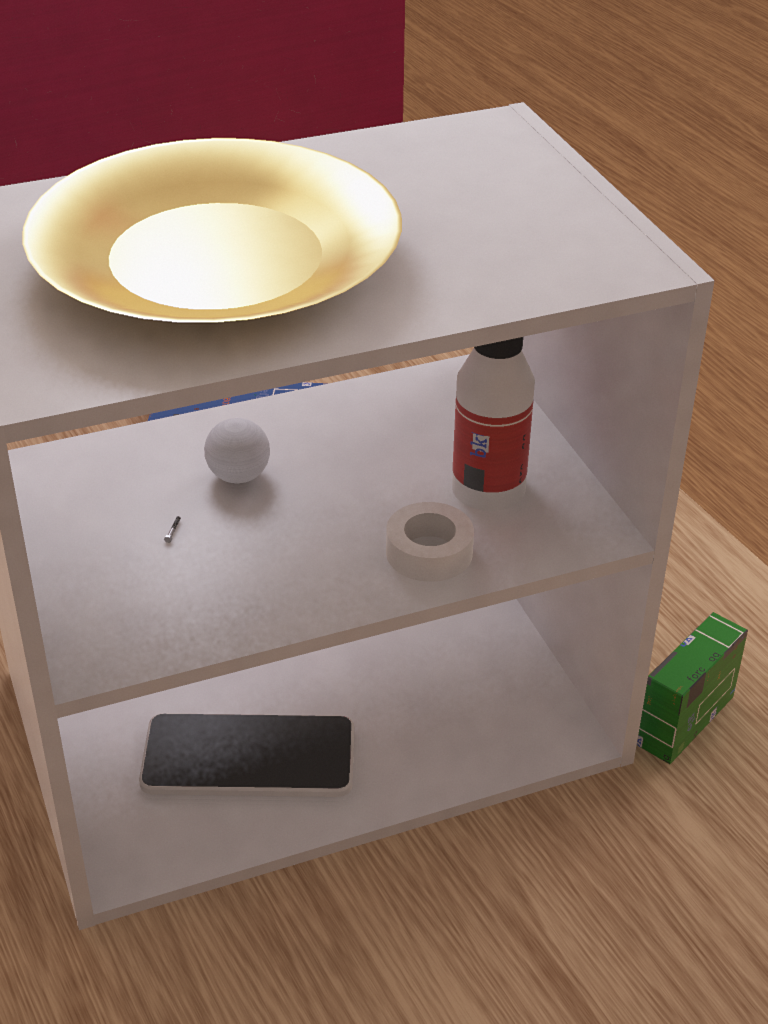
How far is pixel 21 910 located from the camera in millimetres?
976

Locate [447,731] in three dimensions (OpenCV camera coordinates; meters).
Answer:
(0.045, 0.157, 1.085)

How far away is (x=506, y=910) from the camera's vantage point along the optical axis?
979mm

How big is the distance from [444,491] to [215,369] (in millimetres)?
270

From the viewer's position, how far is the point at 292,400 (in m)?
1.070

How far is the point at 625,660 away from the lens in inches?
40.36

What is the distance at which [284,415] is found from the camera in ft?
3.464

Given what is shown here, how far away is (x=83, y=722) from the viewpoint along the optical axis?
3.571ft

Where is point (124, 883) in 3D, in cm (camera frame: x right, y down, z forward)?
(-16.8, 24.0, 98.0)

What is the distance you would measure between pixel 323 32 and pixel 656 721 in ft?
2.610

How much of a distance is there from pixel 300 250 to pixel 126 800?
41.2cm

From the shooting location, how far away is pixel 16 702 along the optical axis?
1.118m

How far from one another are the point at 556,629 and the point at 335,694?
17.1 cm

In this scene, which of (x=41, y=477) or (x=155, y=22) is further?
(x=155, y=22)

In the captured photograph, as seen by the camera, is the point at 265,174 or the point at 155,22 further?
the point at 155,22

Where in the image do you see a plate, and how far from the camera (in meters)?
(212, 230), 0.860 meters

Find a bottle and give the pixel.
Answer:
(493,426)

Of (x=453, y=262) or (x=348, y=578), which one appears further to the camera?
(x=348, y=578)

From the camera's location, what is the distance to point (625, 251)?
33.61 inches
